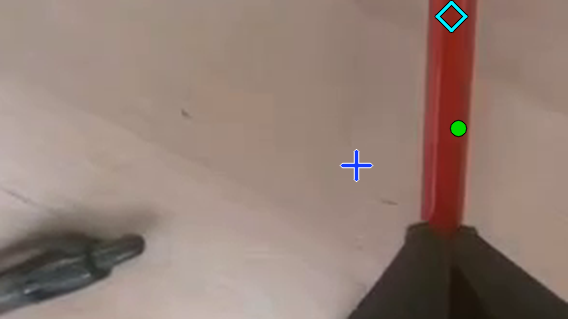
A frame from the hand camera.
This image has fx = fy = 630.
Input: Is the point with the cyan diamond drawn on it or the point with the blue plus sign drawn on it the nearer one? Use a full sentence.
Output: Weighing the point with the cyan diamond drawn on it against the point with the blue plus sign drawn on it for camera distance, the nearer is the point with the cyan diamond drawn on it.
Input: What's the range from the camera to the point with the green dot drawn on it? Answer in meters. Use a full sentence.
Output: The point with the green dot drawn on it lies at roughly 0.119 meters from the camera.
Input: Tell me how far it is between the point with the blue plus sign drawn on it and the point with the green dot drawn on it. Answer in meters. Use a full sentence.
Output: The actual distance between the point with the blue plus sign drawn on it and the point with the green dot drawn on it is close to 0.025 meters.
